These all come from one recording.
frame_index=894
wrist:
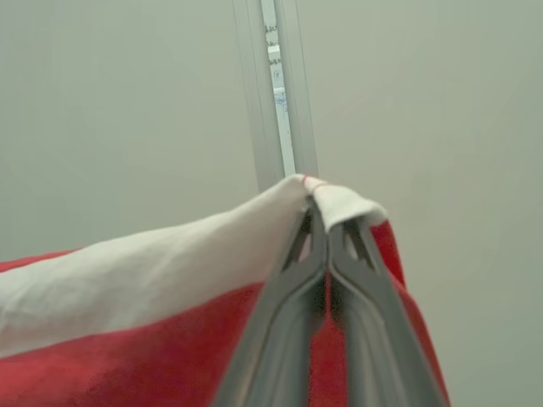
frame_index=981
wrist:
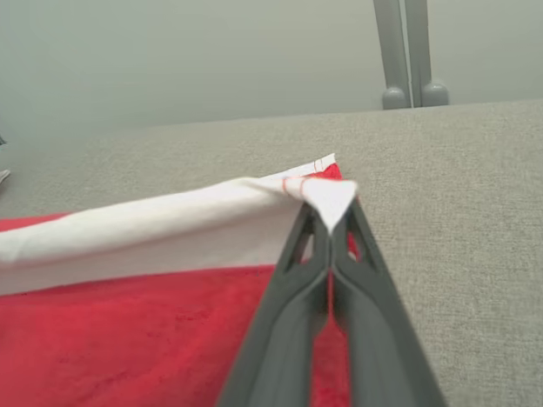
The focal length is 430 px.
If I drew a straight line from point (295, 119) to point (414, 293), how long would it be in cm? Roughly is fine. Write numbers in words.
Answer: Twenty-five centimetres.
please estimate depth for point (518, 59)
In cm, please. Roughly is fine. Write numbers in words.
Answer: Fifty-nine centimetres.
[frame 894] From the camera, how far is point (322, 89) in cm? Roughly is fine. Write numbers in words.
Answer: Fifty-seven centimetres.
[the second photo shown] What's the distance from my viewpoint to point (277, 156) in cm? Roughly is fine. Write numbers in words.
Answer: Thirty-nine centimetres.
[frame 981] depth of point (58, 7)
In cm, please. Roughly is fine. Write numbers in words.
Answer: Seventy-eight centimetres.
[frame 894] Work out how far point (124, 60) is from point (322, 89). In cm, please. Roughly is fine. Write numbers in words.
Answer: Twenty-nine centimetres.
